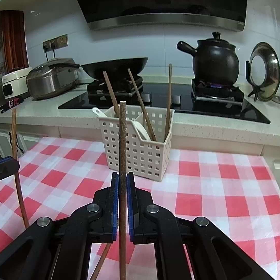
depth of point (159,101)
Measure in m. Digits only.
0.551
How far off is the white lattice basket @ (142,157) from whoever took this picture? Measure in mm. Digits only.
341
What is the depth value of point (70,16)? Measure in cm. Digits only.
78.8
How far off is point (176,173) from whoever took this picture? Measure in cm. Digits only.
37.8
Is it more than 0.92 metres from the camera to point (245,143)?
no
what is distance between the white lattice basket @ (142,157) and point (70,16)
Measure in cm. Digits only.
112.3
